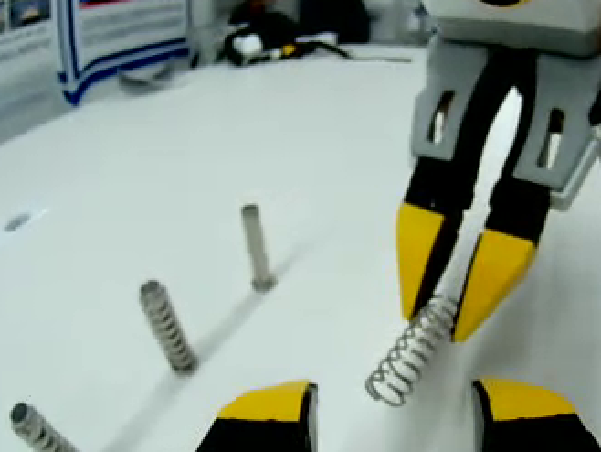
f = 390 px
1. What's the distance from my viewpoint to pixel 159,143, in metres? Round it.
0.55 metres
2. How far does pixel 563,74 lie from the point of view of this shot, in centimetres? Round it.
12 centimetres
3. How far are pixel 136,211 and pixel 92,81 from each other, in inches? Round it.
82 inches
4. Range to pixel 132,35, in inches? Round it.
81 inches
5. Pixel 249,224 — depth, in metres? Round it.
0.23 metres
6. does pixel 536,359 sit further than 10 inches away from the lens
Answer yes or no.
No
